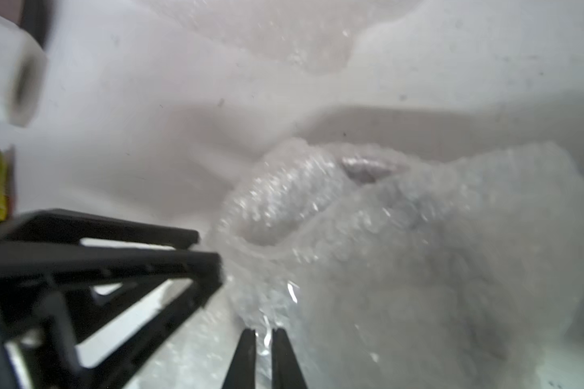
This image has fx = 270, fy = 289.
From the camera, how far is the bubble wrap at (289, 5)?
20.9 cm
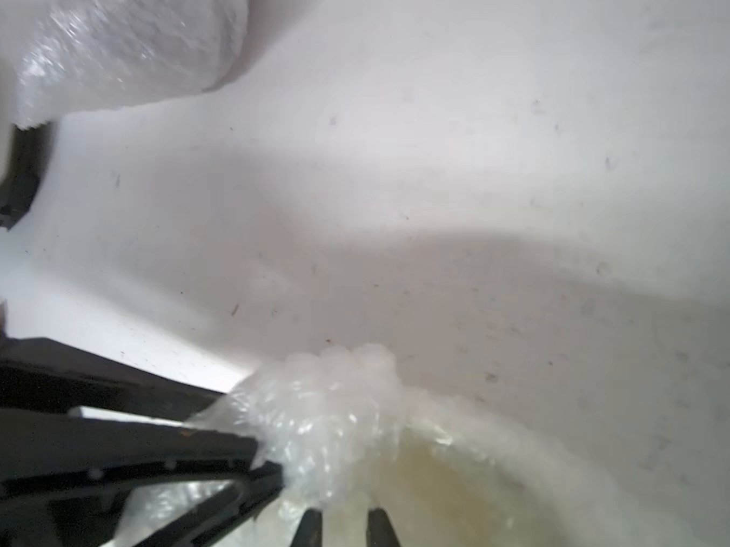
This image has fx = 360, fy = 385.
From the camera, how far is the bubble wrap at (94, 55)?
16.9 cm
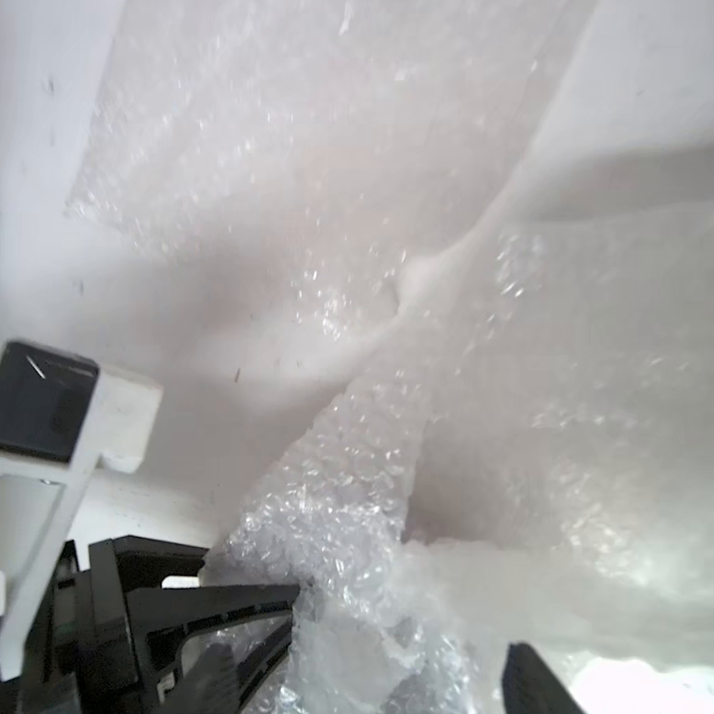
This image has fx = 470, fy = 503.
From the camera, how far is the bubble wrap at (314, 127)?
24.4 cm
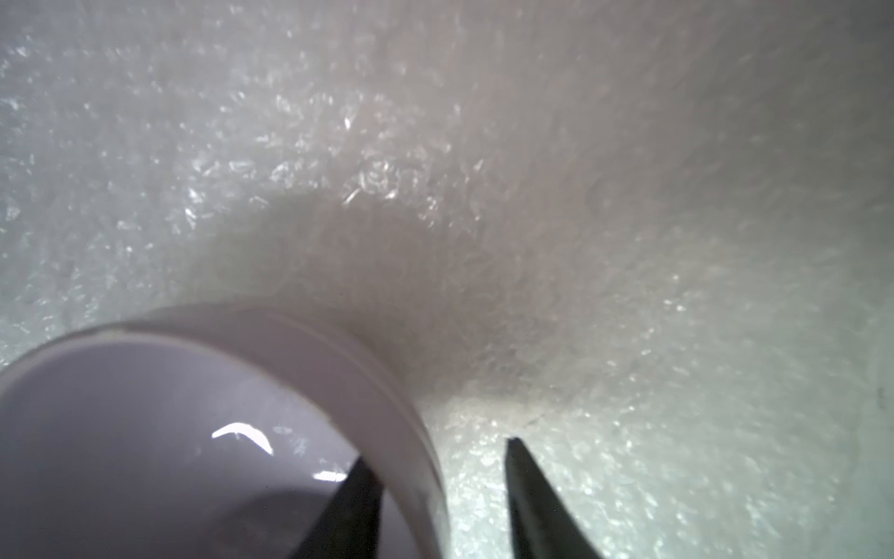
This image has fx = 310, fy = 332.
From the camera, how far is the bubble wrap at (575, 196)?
10.9 cm
